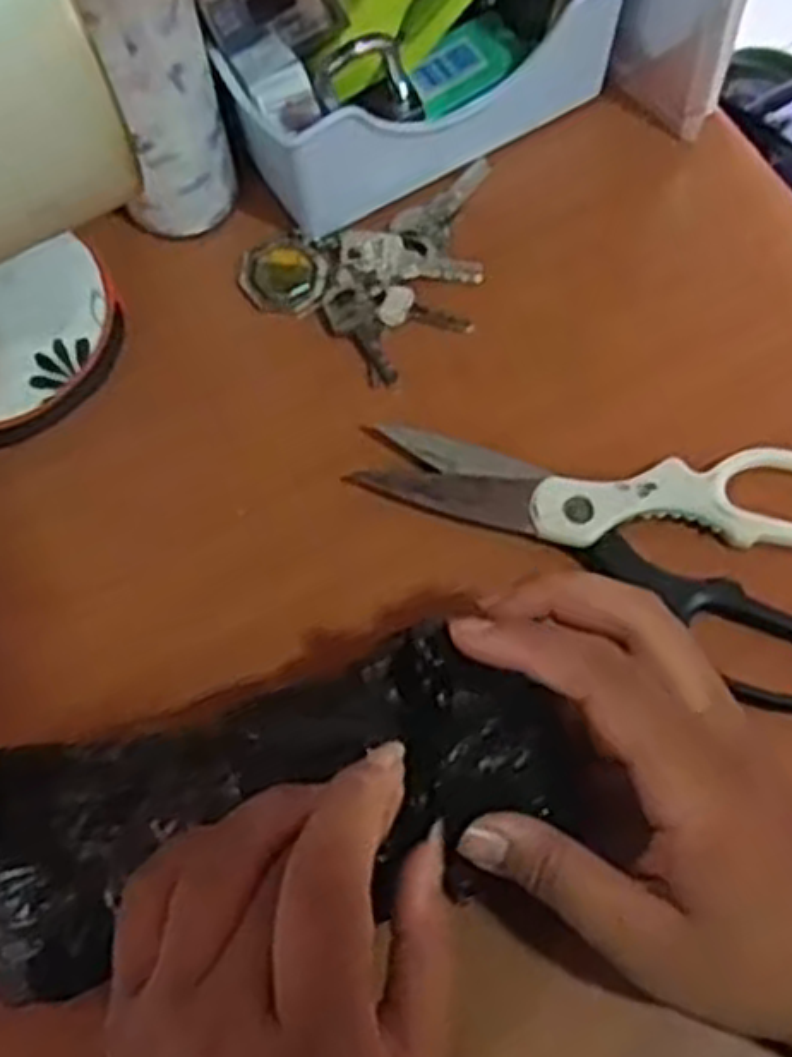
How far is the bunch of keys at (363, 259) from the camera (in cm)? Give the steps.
Edges: (238, 274), (487, 177)
Physical span ≈ 10.9 cm
Apparent span = √((487 − 238)² + (274 − 177)²) = 267 px
Focal length ≈ 1190 px
Depth = focal length × physical span ÷ apparent span = 1190 × 10.9 ÷ 267 = 48.6 cm
